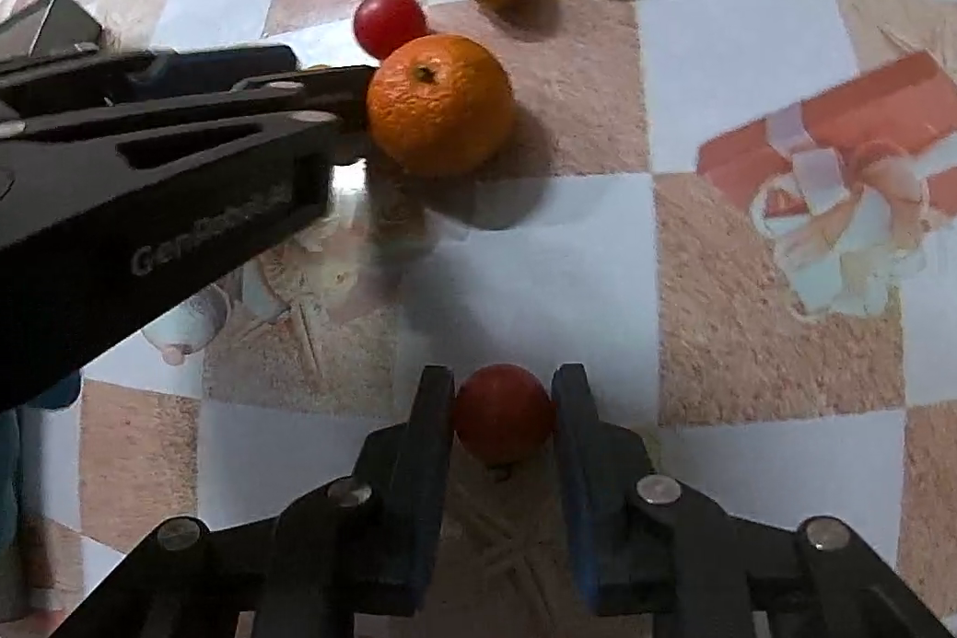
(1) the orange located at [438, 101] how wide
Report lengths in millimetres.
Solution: 35
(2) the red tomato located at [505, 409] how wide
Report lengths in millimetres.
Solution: 21
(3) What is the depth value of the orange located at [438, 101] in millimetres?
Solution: 127
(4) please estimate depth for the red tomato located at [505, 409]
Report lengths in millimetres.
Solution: 110
